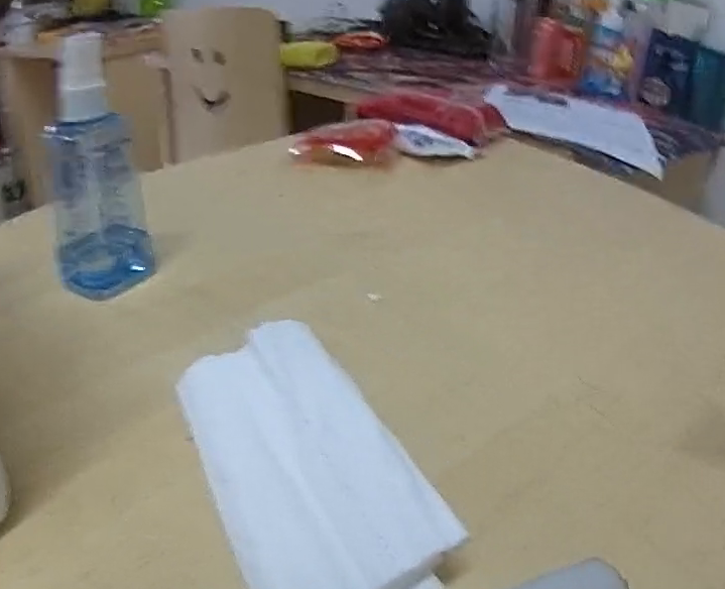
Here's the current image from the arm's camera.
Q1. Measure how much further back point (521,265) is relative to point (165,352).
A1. 3.5 in

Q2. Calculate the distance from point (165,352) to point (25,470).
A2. 3.1 in

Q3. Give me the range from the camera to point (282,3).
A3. 66.1 in

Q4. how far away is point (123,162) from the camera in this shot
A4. 10.8 in

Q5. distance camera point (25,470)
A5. 7.3 in

